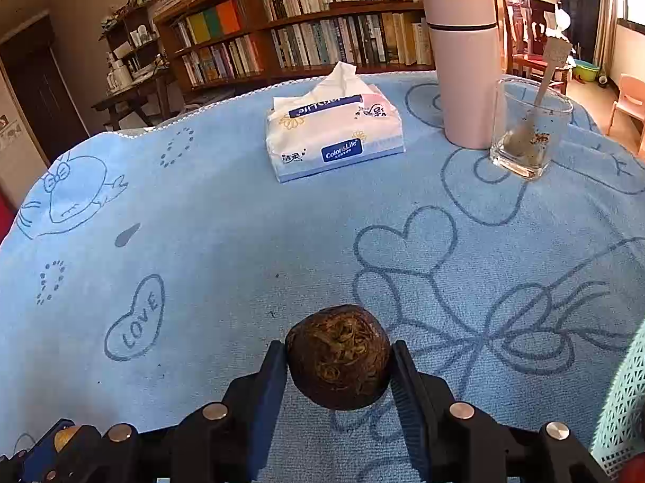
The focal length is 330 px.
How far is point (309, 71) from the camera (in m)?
1.235
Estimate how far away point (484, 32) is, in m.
0.195
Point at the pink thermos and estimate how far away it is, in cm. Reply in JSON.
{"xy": [461, 65], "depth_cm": 22.7}
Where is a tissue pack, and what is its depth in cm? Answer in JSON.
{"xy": [334, 139], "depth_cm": 27.5}
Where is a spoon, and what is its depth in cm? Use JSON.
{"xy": [530, 134], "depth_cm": 22.2}
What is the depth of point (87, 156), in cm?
36.4
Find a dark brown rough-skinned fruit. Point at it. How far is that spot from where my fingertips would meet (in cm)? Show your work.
Where the fingertips would meet: pixel (337, 359), depth ≈ 12.9 cm
Dark brown rough-skinned fruit: pixel (338, 356), depth ≈ 10.7 cm
Forward = object depth - fingertip depth = 10.7 - 12.9 = -2.2 cm
Right of the fingertips ≈ 0.0 cm
Down from the fingertips ≈ -0.7 cm
Total distance = √(forward² + right² + down²) = √((-2.2)² + 0.0² + (-0.7)²) = 2.3 cm
